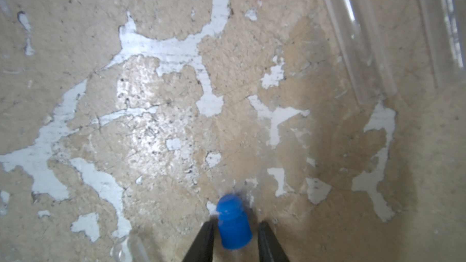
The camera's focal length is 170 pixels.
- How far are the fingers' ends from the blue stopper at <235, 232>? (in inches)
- 0.4 inches
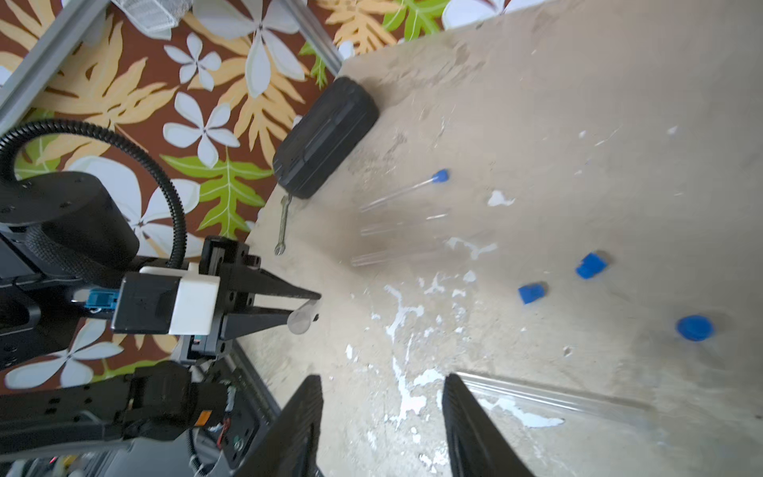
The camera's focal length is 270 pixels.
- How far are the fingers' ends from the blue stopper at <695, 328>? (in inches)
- 9.8 inches
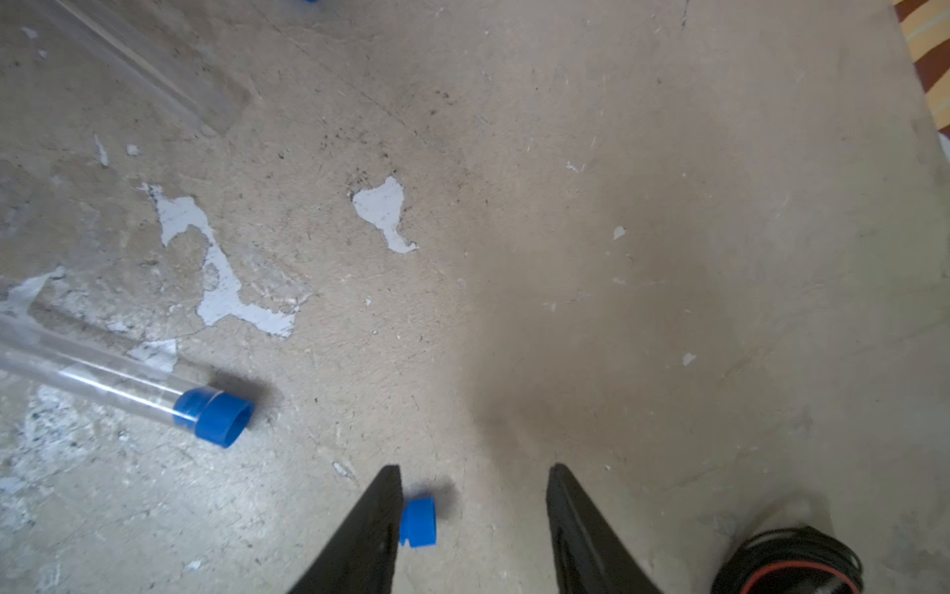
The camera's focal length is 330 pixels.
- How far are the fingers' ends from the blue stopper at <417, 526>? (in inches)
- 2.0 inches
